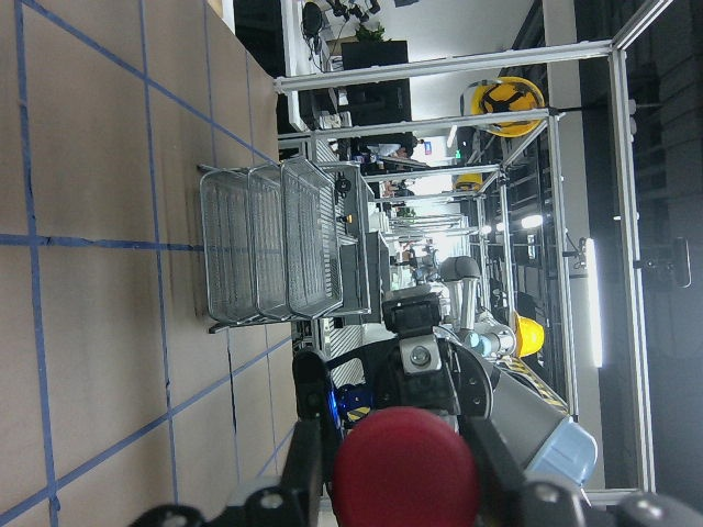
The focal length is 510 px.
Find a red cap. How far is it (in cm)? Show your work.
Location: (406, 472)
Edge pixels: (334, 467), (475, 467)
Size in the image = 475 - 334 = 141 px
Real size ~ 3.9 cm
Distance from the camera = focal length * real size / size in the image = 510 * 3.9 / 141 = 14.1 cm
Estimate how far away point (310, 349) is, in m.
0.362
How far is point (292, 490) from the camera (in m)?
0.119
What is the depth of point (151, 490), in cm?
66.7
